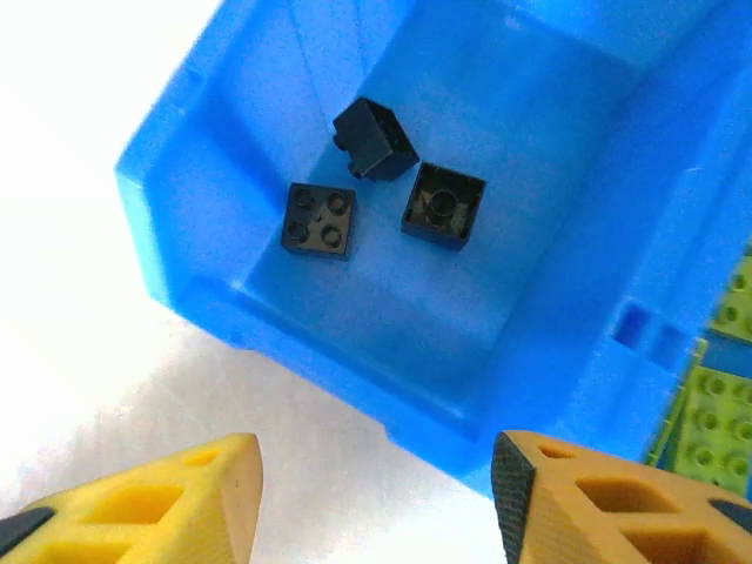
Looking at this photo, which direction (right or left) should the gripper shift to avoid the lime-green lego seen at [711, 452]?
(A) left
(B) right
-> (A)
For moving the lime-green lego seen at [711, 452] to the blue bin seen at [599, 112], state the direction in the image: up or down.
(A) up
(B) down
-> (A)
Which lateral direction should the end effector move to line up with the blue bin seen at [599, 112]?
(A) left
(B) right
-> (B)
